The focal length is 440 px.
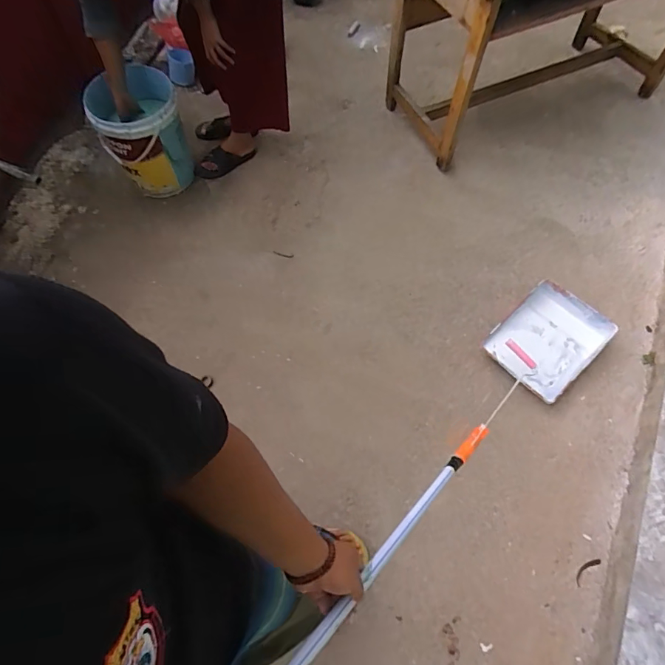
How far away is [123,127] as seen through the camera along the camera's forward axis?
1.503 m

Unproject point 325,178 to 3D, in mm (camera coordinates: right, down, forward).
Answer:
(-30, -665, 1889)

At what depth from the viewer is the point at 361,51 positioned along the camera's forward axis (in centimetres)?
242.3

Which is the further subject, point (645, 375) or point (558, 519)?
point (645, 375)

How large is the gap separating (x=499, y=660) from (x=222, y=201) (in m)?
1.802

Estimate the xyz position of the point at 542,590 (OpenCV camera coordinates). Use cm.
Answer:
(55.4, 67.8, 115.3)

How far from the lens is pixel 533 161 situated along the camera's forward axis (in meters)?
1.882

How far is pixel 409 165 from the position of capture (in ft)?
6.153

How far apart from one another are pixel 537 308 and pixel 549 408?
0.344 metres

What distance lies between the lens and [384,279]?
160.9 centimetres

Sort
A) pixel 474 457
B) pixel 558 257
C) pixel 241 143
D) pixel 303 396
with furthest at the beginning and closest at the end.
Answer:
pixel 241 143 → pixel 558 257 → pixel 303 396 → pixel 474 457

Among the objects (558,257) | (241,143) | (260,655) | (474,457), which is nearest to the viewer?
(260,655)

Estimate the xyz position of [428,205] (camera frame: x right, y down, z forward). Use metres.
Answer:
(0.392, -0.518, 1.778)

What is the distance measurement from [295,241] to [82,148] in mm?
1017

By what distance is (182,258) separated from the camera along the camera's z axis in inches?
67.66

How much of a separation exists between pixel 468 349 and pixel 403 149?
0.982 m

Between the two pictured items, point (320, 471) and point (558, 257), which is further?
point (558, 257)

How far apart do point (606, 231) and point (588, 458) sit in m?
0.875

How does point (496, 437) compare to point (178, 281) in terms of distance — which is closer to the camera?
point (496, 437)

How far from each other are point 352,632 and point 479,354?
890mm

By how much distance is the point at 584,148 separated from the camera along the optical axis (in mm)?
1897

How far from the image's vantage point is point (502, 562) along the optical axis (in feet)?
3.914

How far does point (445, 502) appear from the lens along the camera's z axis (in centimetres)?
125.8
